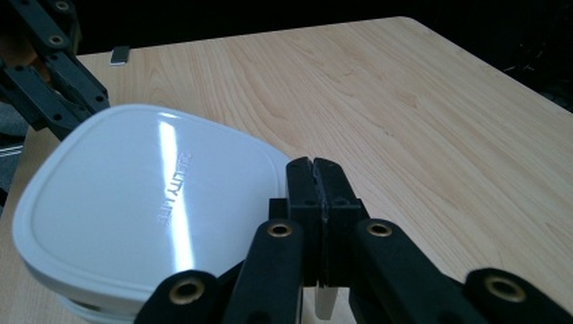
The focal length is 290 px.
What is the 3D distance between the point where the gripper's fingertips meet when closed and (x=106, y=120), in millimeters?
86

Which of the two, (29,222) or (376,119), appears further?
(376,119)

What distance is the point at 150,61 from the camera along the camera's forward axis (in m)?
0.401

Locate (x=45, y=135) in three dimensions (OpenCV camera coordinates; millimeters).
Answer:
(-245, -27, 297)

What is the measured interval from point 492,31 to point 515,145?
1.425m

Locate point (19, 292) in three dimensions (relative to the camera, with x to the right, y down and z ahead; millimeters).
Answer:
(-177, 87, 195)

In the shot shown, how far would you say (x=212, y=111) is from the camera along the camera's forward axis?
333 millimetres

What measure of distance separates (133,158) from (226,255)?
0.174ft

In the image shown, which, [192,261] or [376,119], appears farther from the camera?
[376,119]

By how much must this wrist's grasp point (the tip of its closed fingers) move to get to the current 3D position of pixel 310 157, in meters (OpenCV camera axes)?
(0.015, -0.011, 0.179)

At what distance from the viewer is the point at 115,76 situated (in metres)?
0.372

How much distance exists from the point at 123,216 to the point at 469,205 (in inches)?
10.72

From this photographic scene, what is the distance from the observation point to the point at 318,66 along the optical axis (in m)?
0.412

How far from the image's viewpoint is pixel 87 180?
94 millimetres

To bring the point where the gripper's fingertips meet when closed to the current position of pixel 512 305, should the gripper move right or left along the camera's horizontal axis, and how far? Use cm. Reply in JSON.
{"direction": "right", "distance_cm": 3.0}

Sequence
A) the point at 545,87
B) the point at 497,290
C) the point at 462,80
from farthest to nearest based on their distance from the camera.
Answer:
the point at 545,87
the point at 462,80
the point at 497,290

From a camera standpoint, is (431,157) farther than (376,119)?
No

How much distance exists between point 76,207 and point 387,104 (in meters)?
0.339

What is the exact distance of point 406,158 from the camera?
0.970 ft

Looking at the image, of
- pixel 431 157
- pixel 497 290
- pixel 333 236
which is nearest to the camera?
pixel 497 290

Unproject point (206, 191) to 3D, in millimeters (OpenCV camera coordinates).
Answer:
(-32, 12, 119)

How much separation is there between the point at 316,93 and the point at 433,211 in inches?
7.59

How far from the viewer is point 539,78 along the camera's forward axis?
1.538 m

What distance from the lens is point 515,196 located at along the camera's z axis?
0.269 meters

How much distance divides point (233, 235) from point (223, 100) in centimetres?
26.9

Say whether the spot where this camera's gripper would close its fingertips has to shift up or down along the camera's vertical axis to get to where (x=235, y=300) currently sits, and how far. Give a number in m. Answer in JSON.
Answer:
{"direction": "down", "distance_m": 0.018}

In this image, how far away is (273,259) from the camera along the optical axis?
6.1 cm
